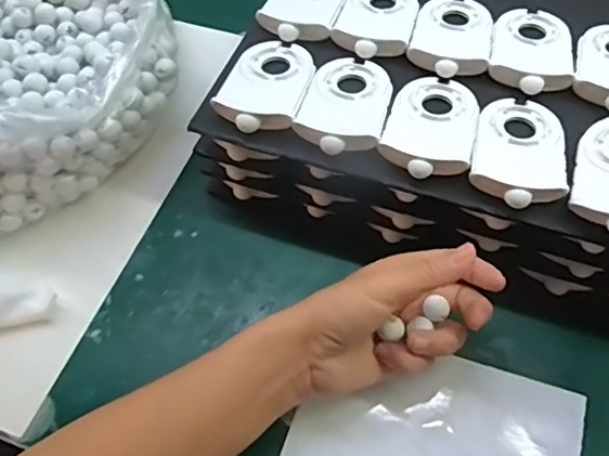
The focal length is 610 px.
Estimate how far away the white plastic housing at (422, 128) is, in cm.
40.9
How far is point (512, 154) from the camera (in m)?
0.394
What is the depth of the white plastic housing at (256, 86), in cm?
43.1
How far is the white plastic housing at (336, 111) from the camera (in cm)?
42.2
